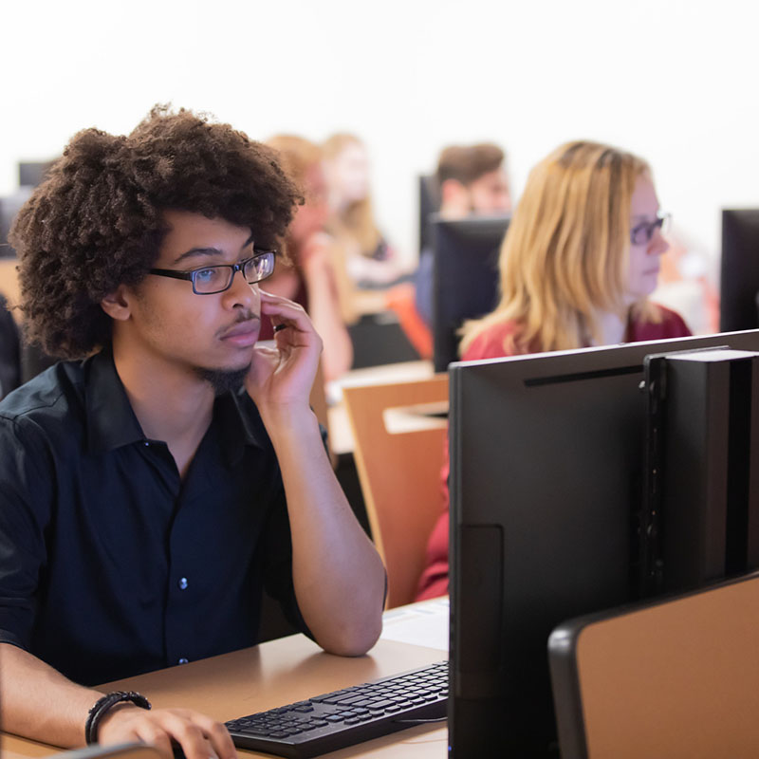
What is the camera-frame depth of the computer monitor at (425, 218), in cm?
460.9
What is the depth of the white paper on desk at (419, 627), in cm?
157.2
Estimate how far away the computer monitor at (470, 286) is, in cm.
277.1
